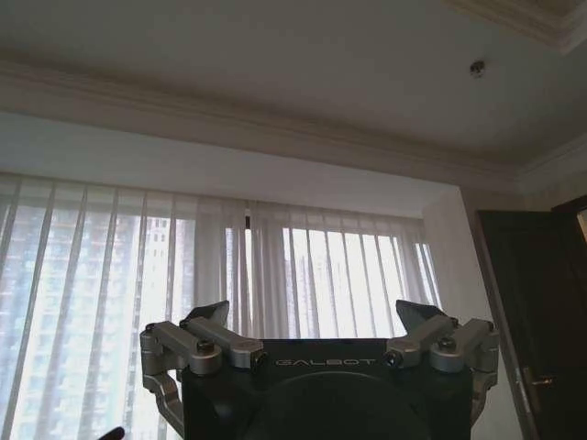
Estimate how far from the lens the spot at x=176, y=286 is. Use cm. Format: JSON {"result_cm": 242.8}
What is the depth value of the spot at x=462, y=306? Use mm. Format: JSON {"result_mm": 2481}
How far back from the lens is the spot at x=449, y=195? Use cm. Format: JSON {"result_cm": 265.8}
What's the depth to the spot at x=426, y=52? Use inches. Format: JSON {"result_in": 67.4}
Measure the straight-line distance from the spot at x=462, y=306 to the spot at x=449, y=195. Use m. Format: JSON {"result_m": 0.799}
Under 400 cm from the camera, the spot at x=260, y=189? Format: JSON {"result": true}
